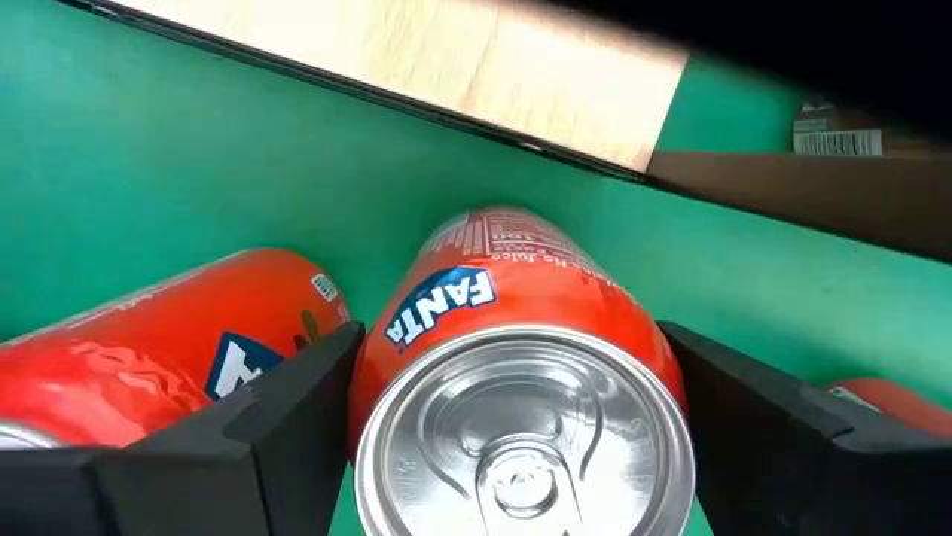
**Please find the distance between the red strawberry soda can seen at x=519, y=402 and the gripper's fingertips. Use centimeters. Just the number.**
3.5

